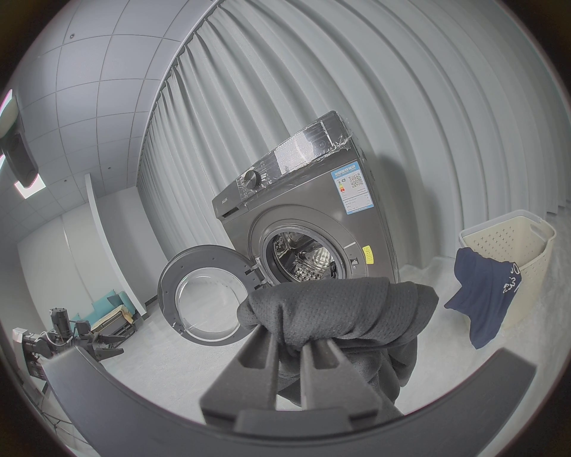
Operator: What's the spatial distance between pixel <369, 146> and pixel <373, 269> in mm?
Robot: 694 millimetres
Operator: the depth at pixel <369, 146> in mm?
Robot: 725 millimetres
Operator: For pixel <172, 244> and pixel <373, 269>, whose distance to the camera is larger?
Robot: pixel <172, 244>
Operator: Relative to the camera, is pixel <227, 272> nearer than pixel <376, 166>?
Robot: yes
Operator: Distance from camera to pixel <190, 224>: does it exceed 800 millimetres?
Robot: yes
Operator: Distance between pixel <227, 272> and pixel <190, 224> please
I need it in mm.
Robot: 1662 millimetres
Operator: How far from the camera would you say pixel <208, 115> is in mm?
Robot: 1095 millimetres
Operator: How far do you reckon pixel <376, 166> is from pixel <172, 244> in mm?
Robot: 3393 millimetres
